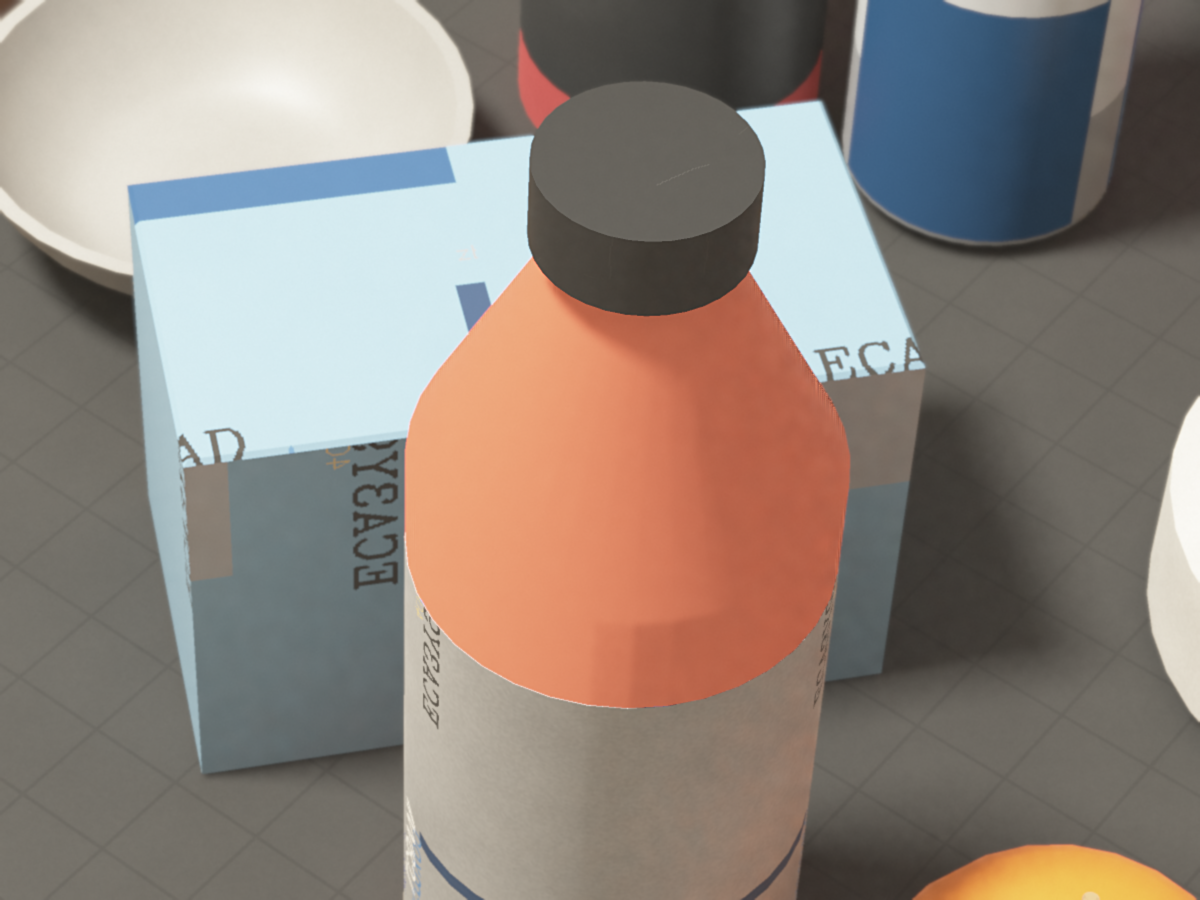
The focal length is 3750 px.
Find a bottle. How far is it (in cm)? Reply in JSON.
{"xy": [621, 538], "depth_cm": 48.9}
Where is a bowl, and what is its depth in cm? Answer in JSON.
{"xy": [203, 103], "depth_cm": 73.8}
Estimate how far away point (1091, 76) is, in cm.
69.5
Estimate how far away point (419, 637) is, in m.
0.524
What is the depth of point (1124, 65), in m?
0.704
